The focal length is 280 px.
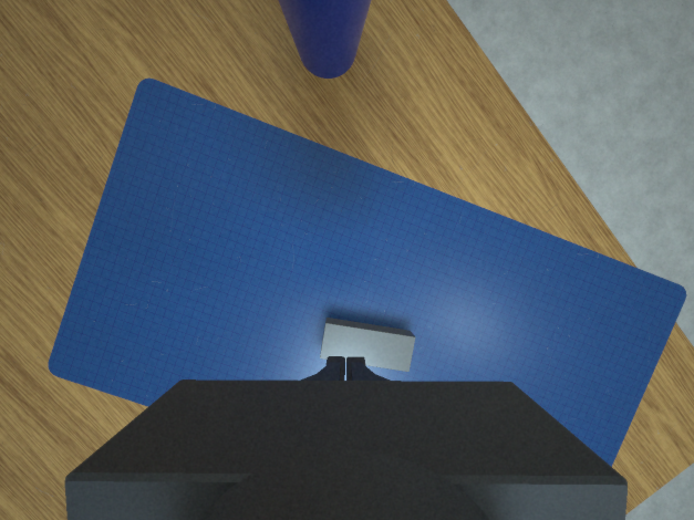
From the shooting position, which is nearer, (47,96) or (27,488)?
(47,96)

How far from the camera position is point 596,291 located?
301 millimetres

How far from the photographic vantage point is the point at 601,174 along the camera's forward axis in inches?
36.89

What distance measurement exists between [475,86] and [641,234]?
1.108 metres

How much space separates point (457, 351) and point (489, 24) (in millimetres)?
1092

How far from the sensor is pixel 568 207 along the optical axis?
0.294m

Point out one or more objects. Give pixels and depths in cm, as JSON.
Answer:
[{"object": "block", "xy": [369, 343], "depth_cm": 27.4}, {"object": "cup", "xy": [325, 29], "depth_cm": 20.2}]

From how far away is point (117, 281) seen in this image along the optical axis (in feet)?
0.925

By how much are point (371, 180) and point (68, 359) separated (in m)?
0.363

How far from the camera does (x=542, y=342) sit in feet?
0.992

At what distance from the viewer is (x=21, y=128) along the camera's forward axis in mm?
270

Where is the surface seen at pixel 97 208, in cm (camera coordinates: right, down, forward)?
(-24.9, -5.1, 27.7)

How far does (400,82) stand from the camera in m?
0.280

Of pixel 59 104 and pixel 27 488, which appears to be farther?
pixel 27 488

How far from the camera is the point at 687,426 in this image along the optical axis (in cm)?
31.5

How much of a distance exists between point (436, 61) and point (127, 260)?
37.1 centimetres

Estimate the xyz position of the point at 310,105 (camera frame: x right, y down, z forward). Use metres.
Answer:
(-0.036, -0.154, 0.278)
